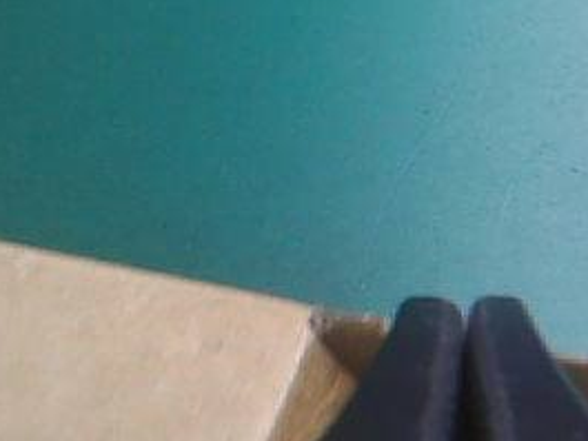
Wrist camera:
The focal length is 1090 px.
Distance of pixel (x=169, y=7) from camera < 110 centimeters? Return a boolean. true
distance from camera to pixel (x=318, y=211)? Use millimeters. I'd say 443 millimeters.
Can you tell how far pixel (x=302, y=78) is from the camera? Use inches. 18.4 inches or so.
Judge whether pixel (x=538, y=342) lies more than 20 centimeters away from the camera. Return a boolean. false
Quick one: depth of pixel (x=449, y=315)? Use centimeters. That's 11.3 centimeters.
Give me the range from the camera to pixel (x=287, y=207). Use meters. 0.448 meters from the camera.
